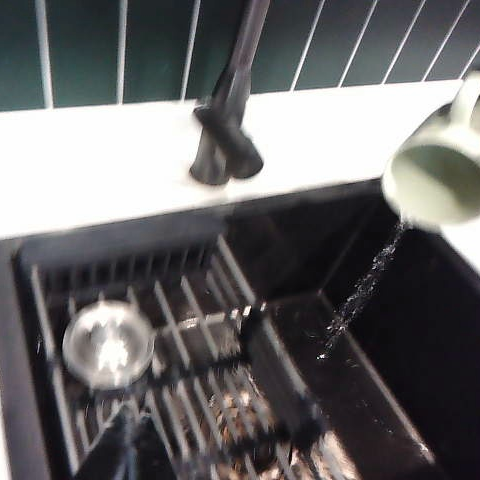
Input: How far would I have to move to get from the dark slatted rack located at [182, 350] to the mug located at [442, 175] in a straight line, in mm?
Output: 288 mm
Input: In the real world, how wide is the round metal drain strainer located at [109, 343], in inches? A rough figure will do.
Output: 3 in
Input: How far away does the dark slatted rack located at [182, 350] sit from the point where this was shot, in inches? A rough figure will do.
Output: 18 in
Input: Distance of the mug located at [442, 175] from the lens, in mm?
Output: 400 mm
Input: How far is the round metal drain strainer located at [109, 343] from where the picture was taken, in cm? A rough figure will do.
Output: 44 cm
